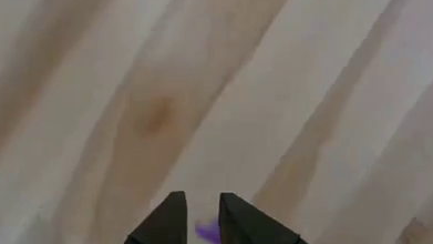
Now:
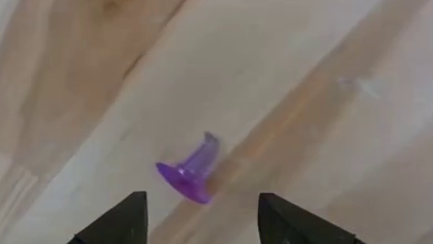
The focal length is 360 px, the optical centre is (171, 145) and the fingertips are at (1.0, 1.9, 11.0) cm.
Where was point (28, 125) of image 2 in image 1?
[98, 215]
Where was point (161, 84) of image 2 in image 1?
[192, 171]
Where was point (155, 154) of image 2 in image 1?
[193, 219]
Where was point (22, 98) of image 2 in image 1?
[94, 195]
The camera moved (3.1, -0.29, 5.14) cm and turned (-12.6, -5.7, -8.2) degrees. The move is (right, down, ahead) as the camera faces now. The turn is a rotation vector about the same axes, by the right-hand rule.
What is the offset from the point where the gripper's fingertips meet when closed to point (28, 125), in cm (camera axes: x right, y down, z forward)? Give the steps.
In image 1: (98, 215)
Lens distortion: small
With the camera's turn undone = (98, 215) rotated by (12.6, 5.7, 8.2) degrees = (132, 126)
Shift in x = 132 − 28 = 104 px
Pixels from centre = 132 − 171 = -39 px
Depth = (focal length × move right − pixels from centre × move ahead) / shift = (360 × 3.1 − (-39) × 5.14) / 104 = (1116 − (-200.46)) / 104 = 1316.46 / 104 = 12.7 cm
Right of the camera = (x − centre x) × depth / focal length = (28 − 171) × 12.7 / 360 = -5.0 cm
Down from the camera = (y − centre y) × depth / focal length = (125 − 145) × 12.7 / 360 = -0.7 cm
From the fingertips = (right, down, depth) − fingertips = (-5.0, -0.7, 12.7) − (1.0, 1.9, 11.0) = (-6.0, -2.6, 1.7) cm
Between the fingers? no
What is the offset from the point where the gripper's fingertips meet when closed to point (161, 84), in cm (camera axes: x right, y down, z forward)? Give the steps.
In image 1: (192, 171)
Lens distortion: small
With the camera's turn undone = (192, 171) rotated by (12.6, 5.7, 8.2) degrees = (230, 97)
Shift in x = 230 − 161 = 69 px
Pixels from centre = 230 − 171 = 59 px
Depth = (focal length × move right − pixels from centre × move ahead) / shift = (360 × 3.1 − 59 × 5.14) / 69 = (1116 − 303.26) / 69 = 812.74 / 69 = 11.8 cm
Right of the camera = (x − centre x) × depth / focal length = (161 − 171) × 11.8 / 360 = -0.3 cm
Down from the camera = (y − centre y) × depth / focal length = (84 − 145) × 11.8 / 360 = -2.0 cm
From the fingertips = (right, down, depth) − fingertips = (-0.3, -2.0, 11.8) − (1.0, 1.9, 11.0) = (-1.3, -3.9, 0.8) cm
Between the fingers? no
